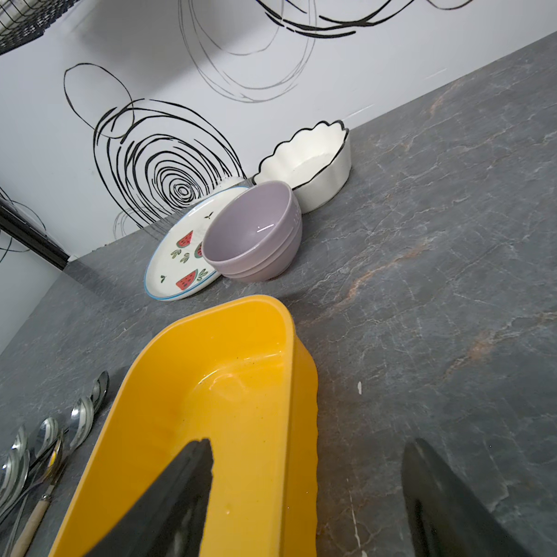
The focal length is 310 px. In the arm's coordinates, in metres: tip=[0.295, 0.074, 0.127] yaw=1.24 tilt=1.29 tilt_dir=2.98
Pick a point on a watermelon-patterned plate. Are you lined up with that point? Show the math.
Watermelon-patterned plate: pixel (180, 271)
Where the gripper would land if lowered straight down: (414, 524)
Offset right in the image: about -0.268 m
Offset up in the image: about 0.294 m
Image right, in the arm's axes = (cos(yaw), sin(yaw)) = (cos(1.24), sin(1.24)) = (0.325, 0.946)
Image up, in the arm's axes = (-sin(yaw), cos(yaw)) = (-0.946, 0.325)
Move = offset right * image right + offset up * image up = -0.268 * (0.325, 0.946) + 0.294 * (-0.946, 0.325) = (-0.365, -0.158) m
Target = tip + move = (0.295, 0.074) + (-0.365, -0.158) = (-0.070, -0.084) m
Distance to move = sqrt((-0.365)^2 + (-0.158)^2) = 0.398 m
Lined up (within 0.02 m)? 0.398 >= 0.02, so no
